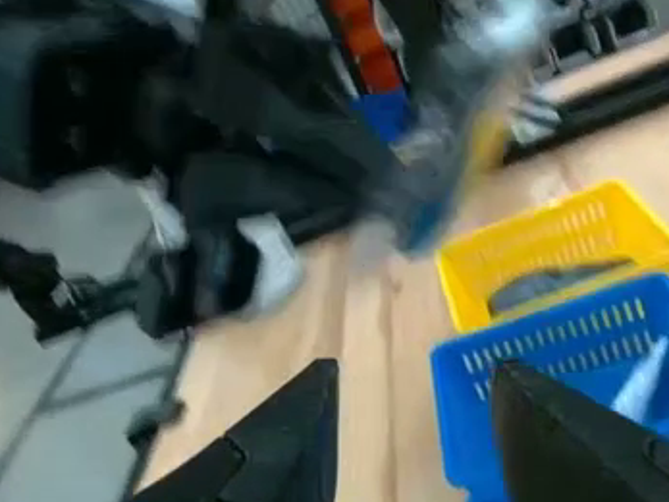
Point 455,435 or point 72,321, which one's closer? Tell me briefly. Point 455,435, it seems.
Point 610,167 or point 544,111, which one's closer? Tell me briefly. Point 610,167, it seems.
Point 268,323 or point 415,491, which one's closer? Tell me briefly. Point 415,491, it seems.
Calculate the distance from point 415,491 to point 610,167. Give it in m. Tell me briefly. It comes to 0.375 metres.
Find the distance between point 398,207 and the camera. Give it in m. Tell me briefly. Approximately 0.185 metres.
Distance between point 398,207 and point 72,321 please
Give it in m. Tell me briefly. Around 0.760 metres, point to point.
